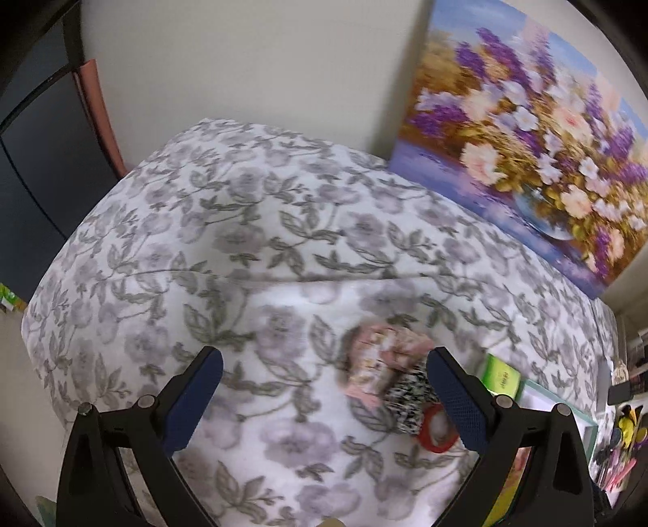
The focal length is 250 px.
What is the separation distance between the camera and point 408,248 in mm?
333

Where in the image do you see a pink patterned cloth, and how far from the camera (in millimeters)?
(380, 361), 235 millimeters

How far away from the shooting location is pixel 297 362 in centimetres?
25.0

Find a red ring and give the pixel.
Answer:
(435, 429)

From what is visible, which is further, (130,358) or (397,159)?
(397,159)

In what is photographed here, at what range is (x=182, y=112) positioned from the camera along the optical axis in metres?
0.53

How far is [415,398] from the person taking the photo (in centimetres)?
20.1

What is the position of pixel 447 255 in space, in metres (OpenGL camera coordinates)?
(0.183, 0.034, -0.332)

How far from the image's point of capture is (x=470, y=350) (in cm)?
26.5

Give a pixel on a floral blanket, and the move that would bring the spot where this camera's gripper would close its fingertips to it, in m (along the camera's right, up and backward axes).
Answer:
[251, 243], offset (-0.094, 0.081, -0.188)

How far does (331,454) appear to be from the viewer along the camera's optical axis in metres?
0.20

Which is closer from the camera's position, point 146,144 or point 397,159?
point 397,159

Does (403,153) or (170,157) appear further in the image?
(170,157)

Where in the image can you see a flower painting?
[526, 134]

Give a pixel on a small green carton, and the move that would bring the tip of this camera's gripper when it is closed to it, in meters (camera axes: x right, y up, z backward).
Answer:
(502, 375), offset (0.217, -0.082, -0.095)

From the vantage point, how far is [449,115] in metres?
0.29

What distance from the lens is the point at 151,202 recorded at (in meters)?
0.35

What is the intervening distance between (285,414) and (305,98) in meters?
0.54

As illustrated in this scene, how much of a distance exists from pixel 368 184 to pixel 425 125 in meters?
0.14

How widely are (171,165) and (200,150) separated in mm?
68

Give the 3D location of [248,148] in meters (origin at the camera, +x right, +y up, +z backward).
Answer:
(-0.147, 0.254, -0.426)

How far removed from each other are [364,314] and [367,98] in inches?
15.49
